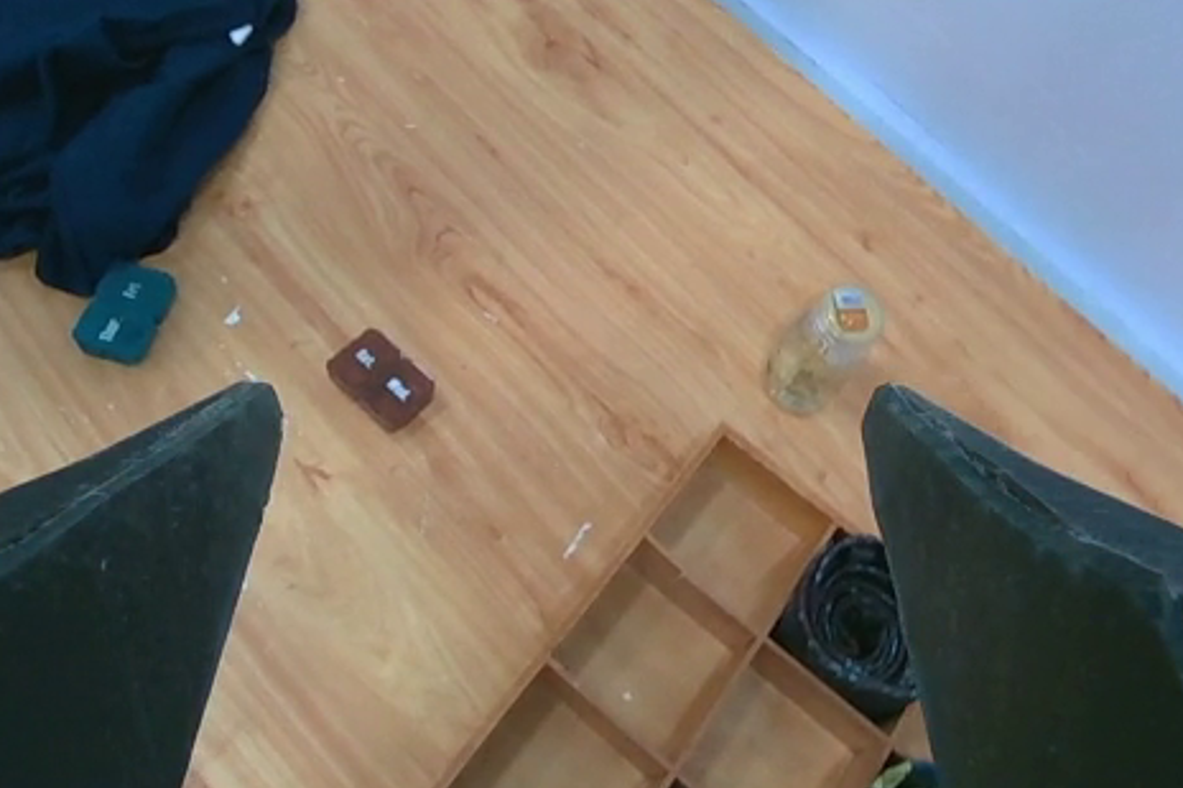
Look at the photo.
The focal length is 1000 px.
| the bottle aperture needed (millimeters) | 47 |
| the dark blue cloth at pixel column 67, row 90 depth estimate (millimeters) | 614 |
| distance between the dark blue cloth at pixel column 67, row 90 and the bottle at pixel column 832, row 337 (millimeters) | 495 |
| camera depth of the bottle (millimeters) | 590 |
